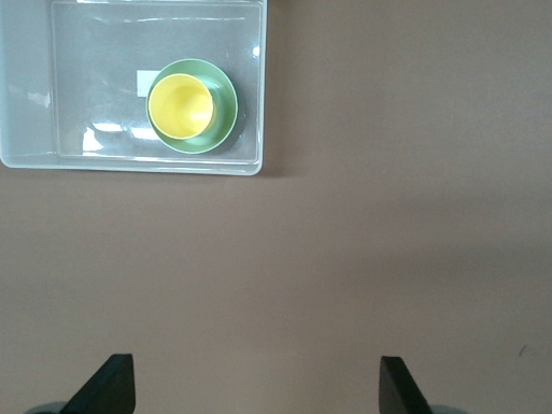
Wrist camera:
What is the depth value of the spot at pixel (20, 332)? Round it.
64 centimetres
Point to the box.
(22, 69)
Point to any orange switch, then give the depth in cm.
orange switch not visible
